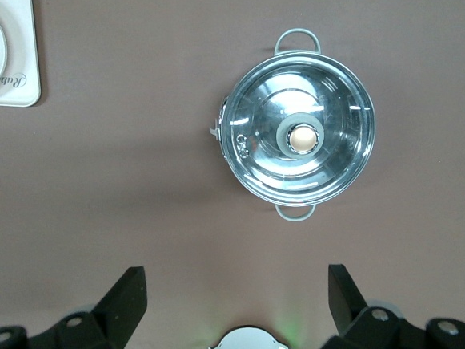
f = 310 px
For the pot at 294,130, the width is 24.8 cm.
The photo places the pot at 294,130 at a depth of 43.9 cm.
